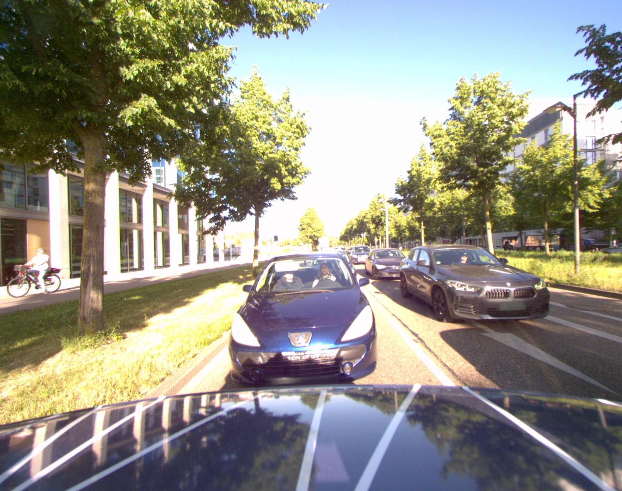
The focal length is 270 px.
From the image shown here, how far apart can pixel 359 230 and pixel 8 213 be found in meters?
57.4

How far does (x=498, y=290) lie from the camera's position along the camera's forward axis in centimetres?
442

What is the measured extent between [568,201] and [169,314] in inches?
1127

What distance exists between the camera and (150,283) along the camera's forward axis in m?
15.0

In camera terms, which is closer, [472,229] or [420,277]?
[420,277]

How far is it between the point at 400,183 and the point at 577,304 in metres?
18.0

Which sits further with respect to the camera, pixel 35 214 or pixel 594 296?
pixel 35 214

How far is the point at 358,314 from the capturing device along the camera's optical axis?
10.5ft

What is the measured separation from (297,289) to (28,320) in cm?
736

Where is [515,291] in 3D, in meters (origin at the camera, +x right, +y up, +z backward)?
(3.44, -0.78, -4.37)

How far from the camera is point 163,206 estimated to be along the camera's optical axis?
93.1 feet

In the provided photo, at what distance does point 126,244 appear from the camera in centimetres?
2320

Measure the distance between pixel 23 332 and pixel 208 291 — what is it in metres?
5.32

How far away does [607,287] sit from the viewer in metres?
7.04

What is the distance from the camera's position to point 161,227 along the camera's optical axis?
27918 mm

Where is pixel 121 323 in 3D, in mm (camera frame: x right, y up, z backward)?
(-4445, -1827, -6635)

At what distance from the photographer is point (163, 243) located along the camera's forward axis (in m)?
30.8

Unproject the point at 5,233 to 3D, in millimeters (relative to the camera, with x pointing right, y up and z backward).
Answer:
(-15623, 593, -14866)

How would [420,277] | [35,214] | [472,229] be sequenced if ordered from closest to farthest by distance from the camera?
[420,277]
[35,214]
[472,229]

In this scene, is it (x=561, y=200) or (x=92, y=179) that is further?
(x=561, y=200)

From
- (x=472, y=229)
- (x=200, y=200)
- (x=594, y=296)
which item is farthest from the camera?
(x=472, y=229)

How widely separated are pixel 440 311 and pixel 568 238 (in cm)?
6286

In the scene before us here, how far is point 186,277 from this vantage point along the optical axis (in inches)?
694
